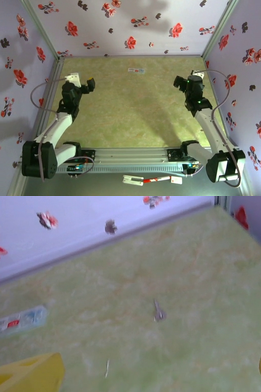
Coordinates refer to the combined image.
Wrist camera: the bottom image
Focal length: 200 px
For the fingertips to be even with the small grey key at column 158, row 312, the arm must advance 24.2 cm.
